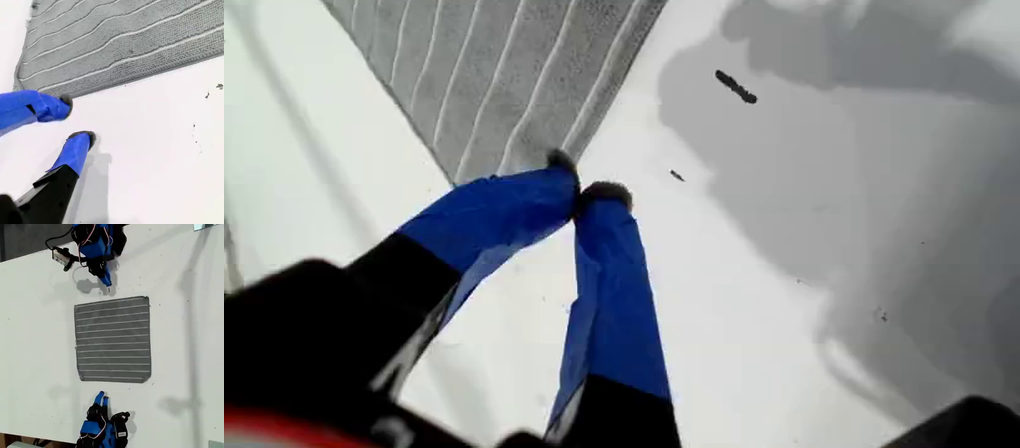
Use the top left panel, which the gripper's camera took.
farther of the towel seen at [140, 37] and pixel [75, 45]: pixel [75, 45]
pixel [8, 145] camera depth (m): 0.21
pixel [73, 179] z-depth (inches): 4
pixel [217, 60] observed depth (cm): 13
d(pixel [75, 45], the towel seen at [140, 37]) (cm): 7
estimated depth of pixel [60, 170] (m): 0.10
